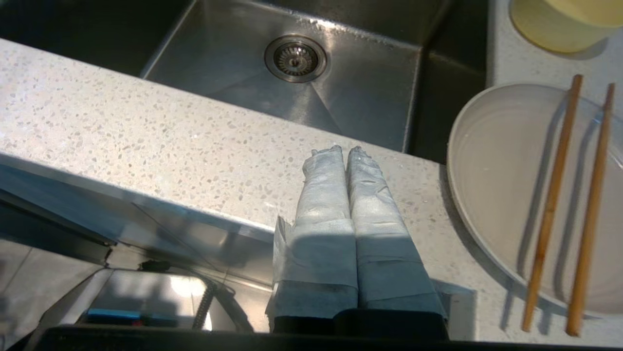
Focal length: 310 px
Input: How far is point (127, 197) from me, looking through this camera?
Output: 252 millimeters
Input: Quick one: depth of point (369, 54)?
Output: 599 millimeters
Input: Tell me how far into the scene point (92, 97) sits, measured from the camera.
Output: 270 millimeters
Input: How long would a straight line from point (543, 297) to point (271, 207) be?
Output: 207 millimeters
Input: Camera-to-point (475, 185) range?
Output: 259 millimeters
